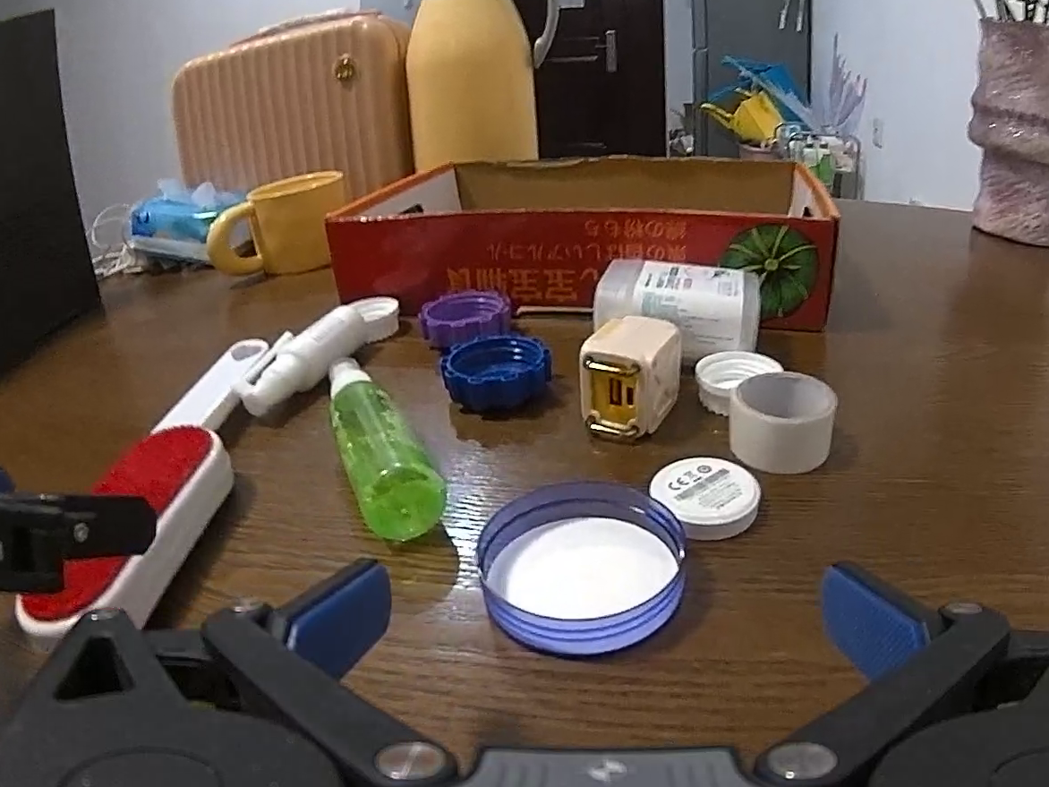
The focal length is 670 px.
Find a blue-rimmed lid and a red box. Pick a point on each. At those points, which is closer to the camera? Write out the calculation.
Blue-rimmed lid: pixel (579, 565), depth ≈ 21.6 cm
Red box: pixel (534, 233), depth ≈ 38.6 cm
Comparison: 21.6 < 38.6
Answer: blue-rimmed lid
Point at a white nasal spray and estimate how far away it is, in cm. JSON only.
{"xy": [295, 363], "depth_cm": 32.8}
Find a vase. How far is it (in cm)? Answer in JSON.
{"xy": [1027, 124], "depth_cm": 53.5}
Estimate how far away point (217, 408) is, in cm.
29.4
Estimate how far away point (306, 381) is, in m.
0.33
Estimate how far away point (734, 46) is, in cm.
277.7
